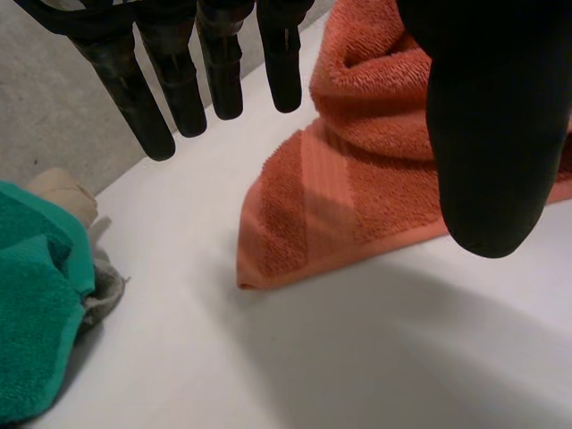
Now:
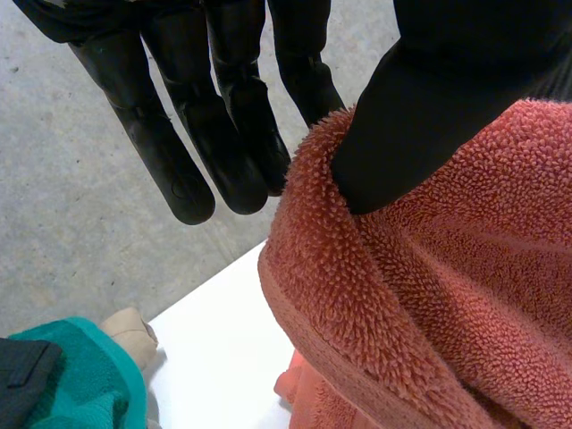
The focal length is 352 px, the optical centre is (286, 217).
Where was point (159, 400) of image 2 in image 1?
[108, 252]
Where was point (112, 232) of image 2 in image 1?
[19, 101]
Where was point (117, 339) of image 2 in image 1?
[46, 197]
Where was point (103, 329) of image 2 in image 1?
[28, 190]
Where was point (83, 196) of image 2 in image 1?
out of view
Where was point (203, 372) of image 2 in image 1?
[152, 221]
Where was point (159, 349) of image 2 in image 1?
[102, 216]
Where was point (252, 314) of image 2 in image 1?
[199, 165]
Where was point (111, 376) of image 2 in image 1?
[45, 228]
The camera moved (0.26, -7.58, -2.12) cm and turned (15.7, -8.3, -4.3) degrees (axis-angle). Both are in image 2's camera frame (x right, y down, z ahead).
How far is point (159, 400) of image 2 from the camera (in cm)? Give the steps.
Same point in image 1: (108, 252)
Lens distortion: small
Corrected for the turn = (108, 252) rotated by (-15.7, 8.3, 4.3) degrees = (154, 337)
Parallax in y = 337 - 400 = -63 px
Pixels from centre = 337 - 217 = 120 px
Depth = (focal length * move down - pixels from centre * move ahead) / parallax = (352 * (-7.58) - 120 * (-2.12)) / (-63) = (-2668.16 - (-254.4)) / (-63) = -2413.76 / (-63) = 38.3 cm
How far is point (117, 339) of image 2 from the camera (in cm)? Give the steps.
Same point in image 1: (46, 197)
Lens distortion: small
Corrected for the turn = (46, 197) rotated by (-15.7, 8.3, 4.3) degrees = (110, 277)
Parallax in y = 277 - 339 = -62 px
Pixels from centre = 277 - 217 = 60 px
Depth = (focal length * move down - pixels from centre * move ahead) / parallax = (352 * (-7.58) - 60 * (-2.12)) / (-62) = (-2668.16 - (-127.2)) / (-62) = -2540.96 / (-62) = 41.0 cm
